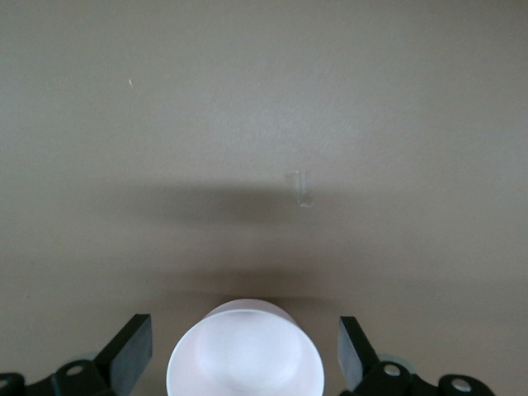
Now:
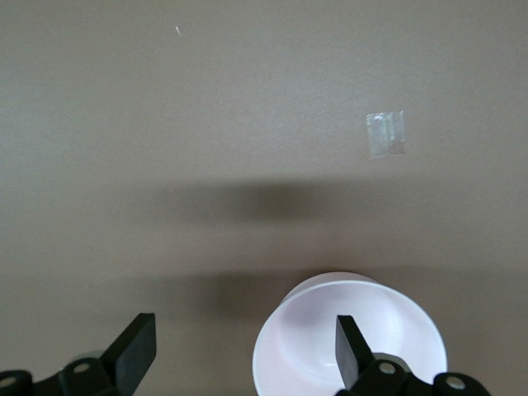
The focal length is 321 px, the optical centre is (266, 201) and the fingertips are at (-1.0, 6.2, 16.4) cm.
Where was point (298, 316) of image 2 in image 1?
[216, 333]
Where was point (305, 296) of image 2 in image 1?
[225, 317]
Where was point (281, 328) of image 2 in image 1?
[201, 343]
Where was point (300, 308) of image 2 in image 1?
[219, 327]
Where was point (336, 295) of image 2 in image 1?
[249, 321]
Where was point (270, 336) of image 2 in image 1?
[188, 347]
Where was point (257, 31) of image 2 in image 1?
[198, 92]
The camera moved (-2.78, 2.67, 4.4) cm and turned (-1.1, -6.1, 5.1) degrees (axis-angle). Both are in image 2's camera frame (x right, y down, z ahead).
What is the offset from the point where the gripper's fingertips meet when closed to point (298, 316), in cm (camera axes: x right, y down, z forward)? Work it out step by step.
In image 1: (216, 333)
Lens distortion: small
Corrected for the turn = (216, 333) rotated by (1.1, 6.1, -5.1) degrees = (262, 327)
Parallax in x = 262 - 298 = -36 px
Pixels from centre = 262 - 266 = -4 px
Depth = (focal length · move right - pixels from centre · move ahead) / parallax = (321 · (-2.78) - (-4) · 4.4) / (-36) = (-892.38 - (-17.6)) / (-36) = -874.78 / (-36) = 24.3 cm
Right of the camera = (x - centre x) · depth / focal length = (298 - 266) · 24.3 / 321 = 2.4 cm
Down from the camera = (y - centre y) · depth / focal length = (316 - 201) · 24.3 / 321 = 8.7 cm
Offset = (right, down, depth) - fingertips = (2.4, 8.7, 24.3) - (-1.0, 6.2, 16.4) = (3.4, 2.5, 7.9) cm
If I closed now, would that point be between the fingertips? no
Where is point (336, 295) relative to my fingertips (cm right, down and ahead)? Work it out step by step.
In image 1: (249, 321)
Lens distortion: small
Corrected for the turn = (249, 321) rotated by (1.1, 6.1, -5.1) degrees = (294, 314)
Parallax in x = 294 - 336 = -42 px
Pixels from centre = 294 - 266 = 28 px
Depth = (focal length · move right - pixels from centre · move ahead) / parallax = (321 · (-2.78) - 28 · 4.4) / (-42) = (-892.38 - 123.2) / (-42) = -1015.58 / (-42) = 24.2 cm
Right of the camera = (x - centre x) · depth / focal length = (336 - 266) · 24.2 / 321 = 5.3 cm
Down from the camera = (y - centre y) · depth / focal length = (295 - 201) · 24.2 / 321 = 7.1 cm
Offset = (right, down, depth) - fingertips = (5.3, 7.1, 24.2) - (-1.0, 6.2, 16.4) = (6.3, 0.9, 7.8) cm
If I closed now, would that point be between the fingertips? no
